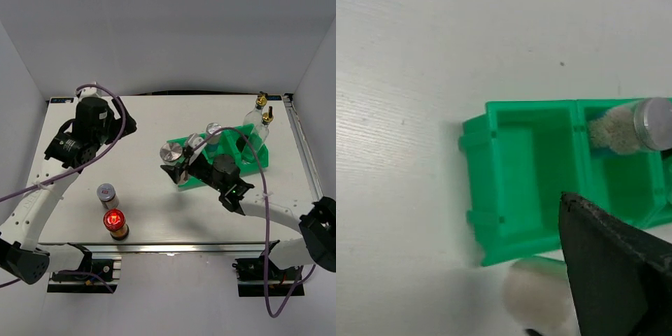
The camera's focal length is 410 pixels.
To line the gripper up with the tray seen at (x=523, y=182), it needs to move 8.7 centimetres right.
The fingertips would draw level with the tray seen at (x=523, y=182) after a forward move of 22.2 centimetres.
